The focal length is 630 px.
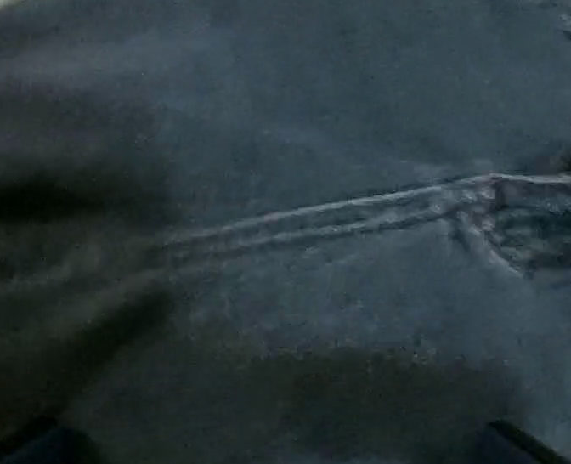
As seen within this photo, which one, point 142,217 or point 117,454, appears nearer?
point 117,454

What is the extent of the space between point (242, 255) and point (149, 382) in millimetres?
39

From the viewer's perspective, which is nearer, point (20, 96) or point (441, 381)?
point (441, 381)

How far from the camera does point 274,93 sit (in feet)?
0.642

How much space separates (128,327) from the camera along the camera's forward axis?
14.6 cm

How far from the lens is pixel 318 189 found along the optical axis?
0.172 meters

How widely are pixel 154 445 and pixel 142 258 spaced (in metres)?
0.045

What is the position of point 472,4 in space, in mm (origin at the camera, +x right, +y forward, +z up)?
(74, 232, 90)

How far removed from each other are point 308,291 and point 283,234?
17 millimetres

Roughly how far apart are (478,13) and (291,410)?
0.174 meters

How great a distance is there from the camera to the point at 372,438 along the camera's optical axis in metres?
0.138

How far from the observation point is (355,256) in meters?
0.163

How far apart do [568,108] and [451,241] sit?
9.5cm

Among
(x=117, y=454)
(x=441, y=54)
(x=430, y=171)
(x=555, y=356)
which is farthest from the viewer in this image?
(x=441, y=54)

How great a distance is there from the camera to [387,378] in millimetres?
144

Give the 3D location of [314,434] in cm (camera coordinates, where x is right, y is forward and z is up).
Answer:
(0.7, 13.7, -4.5)

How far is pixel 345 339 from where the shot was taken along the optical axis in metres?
0.148

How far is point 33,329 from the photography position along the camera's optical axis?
14.0cm

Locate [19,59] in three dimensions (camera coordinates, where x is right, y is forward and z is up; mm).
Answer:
(-92, 201, 61)

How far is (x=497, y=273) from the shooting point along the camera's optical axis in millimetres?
168

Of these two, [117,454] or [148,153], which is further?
[148,153]

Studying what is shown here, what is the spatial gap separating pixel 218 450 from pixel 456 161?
112mm

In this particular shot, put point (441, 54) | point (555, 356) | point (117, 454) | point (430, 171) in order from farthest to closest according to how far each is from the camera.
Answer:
1. point (441, 54)
2. point (430, 171)
3. point (555, 356)
4. point (117, 454)
